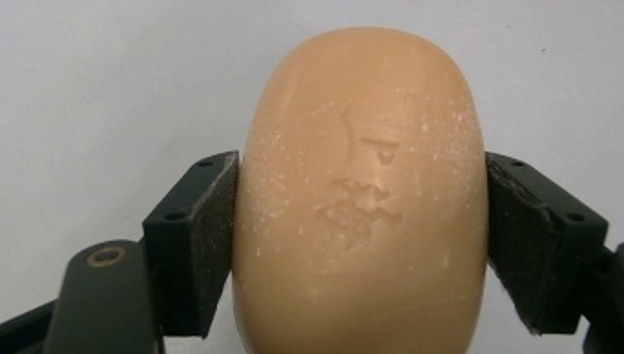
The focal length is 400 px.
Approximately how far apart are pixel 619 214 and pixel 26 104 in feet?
0.84

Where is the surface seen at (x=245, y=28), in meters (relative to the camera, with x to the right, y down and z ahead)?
(-0.030, -0.067, 0.183)

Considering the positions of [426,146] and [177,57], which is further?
[177,57]

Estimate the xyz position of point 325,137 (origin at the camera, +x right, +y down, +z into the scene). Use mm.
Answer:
(3, -8, 80)

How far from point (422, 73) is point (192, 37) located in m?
0.13

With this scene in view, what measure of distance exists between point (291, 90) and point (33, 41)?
0.16 meters

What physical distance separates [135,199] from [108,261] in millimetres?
98

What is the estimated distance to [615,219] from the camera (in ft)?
0.52

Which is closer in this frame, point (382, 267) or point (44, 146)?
point (382, 267)

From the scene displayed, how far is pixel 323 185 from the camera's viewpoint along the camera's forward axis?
0.252 feet

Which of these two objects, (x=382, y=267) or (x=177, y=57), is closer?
(x=382, y=267)

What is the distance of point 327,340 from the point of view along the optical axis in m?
0.07

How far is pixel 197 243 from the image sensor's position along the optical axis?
74mm

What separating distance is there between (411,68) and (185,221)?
0.06 meters

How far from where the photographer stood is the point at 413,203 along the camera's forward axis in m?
0.07

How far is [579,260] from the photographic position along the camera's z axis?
0.07 meters

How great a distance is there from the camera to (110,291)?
0.06 metres

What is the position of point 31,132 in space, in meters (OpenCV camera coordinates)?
(-0.118, -0.019, 0.172)

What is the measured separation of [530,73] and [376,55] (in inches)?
4.80

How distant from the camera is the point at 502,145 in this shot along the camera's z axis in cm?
16.7

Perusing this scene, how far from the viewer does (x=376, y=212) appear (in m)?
0.07
